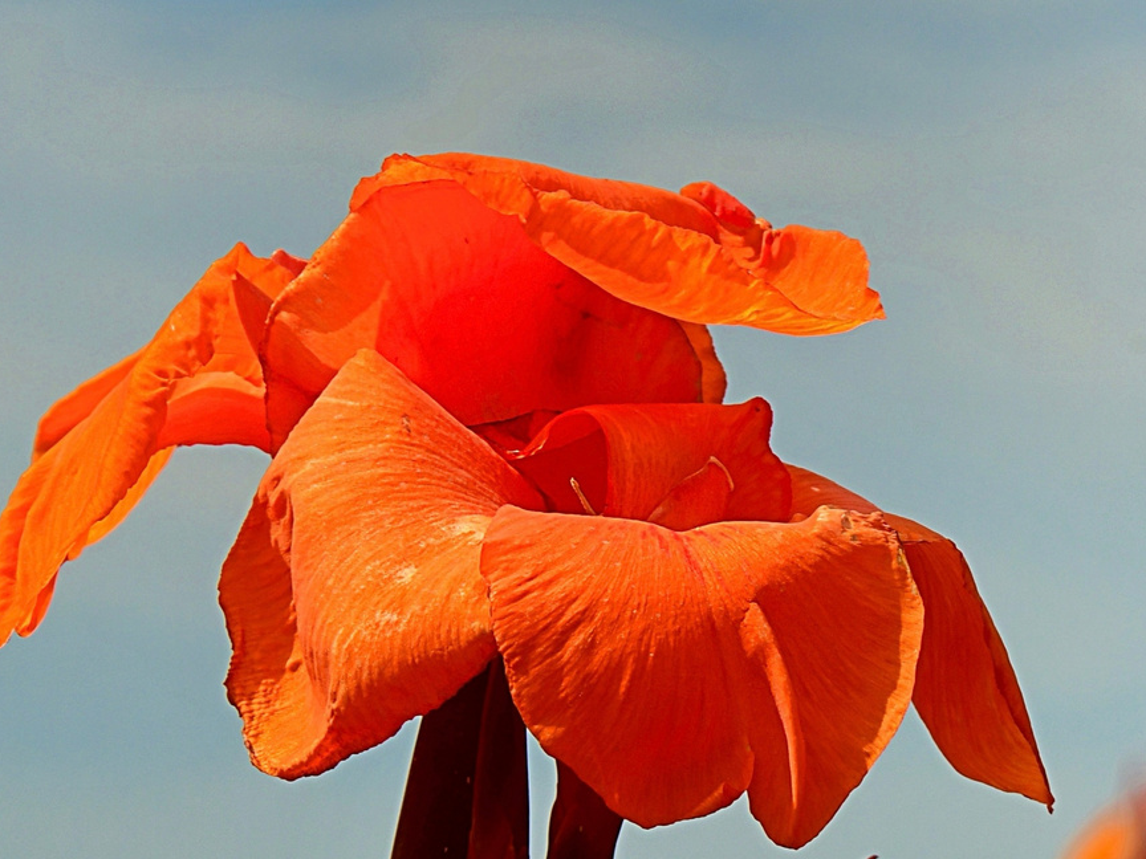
| the orange canna flower located at x=441, y=318 range from camera | 28.3 centimetres. |
| 3D distance between the ruffled petal located at x=662, y=244 and the bright orange blossom located at x=539, y=499 | 3.0 centimetres. |
| camera-to-ruffled petal located at x=662, y=244 distance | 27.1 centimetres. |
